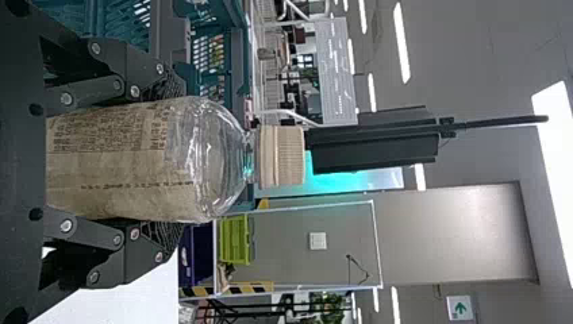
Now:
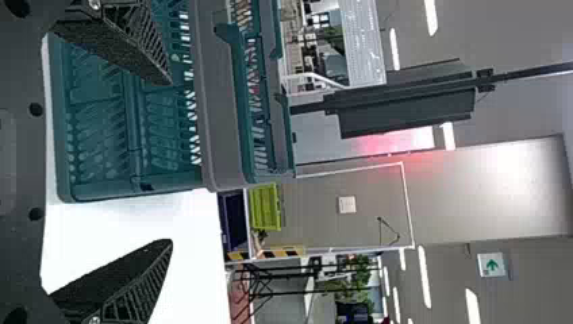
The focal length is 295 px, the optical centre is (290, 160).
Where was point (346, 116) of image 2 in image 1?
[319, 153]
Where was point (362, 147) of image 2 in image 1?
[336, 184]
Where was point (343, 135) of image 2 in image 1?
[316, 171]
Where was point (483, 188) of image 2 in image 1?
[449, 229]
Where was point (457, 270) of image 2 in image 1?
[428, 313]
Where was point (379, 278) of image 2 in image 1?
[352, 320]
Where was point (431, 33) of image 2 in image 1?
[405, 81]
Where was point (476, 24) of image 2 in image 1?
[444, 76]
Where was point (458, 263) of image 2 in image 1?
[429, 306]
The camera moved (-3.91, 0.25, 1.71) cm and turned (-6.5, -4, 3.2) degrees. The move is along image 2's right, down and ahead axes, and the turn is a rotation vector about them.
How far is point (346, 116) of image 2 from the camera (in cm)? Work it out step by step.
In image 1: (319, 153)
Lens distortion: small
With the camera's turn undone = (319, 153) rotated by (6.5, 4, -3.2) degrees = (339, 117)
Shift in x = 339 - 346 = -7 px, too small to triangulate
Depth ≈ 161.6 cm
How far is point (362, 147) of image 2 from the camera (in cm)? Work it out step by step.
In image 1: (336, 184)
Lens distortion: small
With the camera's turn undone = (336, 184) rotated by (6.5, 4, -3.2) degrees = (358, 147)
Shift in x = 358 - 362 = -4 px, too small to triangulate
Depth ≈ 228.5 cm
